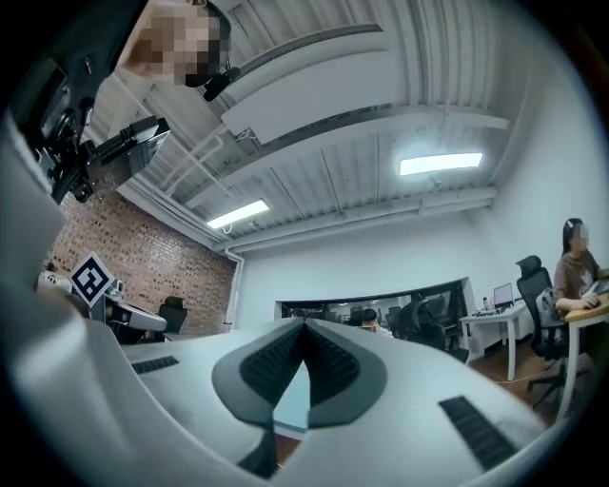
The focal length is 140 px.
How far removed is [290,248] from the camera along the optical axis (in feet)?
9.745

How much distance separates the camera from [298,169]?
1844mm

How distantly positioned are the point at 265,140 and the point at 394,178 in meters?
1.865

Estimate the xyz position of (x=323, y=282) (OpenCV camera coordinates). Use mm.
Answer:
(317, 704, 2437)

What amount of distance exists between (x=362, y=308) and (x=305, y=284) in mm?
1044

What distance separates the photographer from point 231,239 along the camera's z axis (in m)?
2.778

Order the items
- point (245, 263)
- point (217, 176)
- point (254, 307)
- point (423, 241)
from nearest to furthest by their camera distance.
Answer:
point (217, 176) < point (423, 241) < point (254, 307) < point (245, 263)

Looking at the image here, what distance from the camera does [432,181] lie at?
139.0 cm

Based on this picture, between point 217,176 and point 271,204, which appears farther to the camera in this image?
point 271,204

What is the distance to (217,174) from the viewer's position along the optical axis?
1755 millimetres

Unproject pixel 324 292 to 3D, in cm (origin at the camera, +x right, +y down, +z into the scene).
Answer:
(34.1, 86.4, 234.6)

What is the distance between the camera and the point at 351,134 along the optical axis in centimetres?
116.2

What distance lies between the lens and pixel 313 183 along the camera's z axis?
2.044m

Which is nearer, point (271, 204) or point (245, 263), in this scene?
point (271, 204)

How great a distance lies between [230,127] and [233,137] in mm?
371

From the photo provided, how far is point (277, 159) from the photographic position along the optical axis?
4.608 ft

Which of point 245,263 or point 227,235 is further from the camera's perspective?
point 245,263

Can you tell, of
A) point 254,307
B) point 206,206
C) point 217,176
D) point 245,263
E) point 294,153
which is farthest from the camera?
point 245,263

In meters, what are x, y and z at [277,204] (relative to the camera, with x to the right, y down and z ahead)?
(-0.480, -0.644, 2.439)

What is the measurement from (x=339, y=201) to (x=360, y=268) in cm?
120.0

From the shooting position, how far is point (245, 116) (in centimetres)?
97.2

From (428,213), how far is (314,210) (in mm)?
1878

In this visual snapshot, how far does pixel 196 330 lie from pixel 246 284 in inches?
53.44
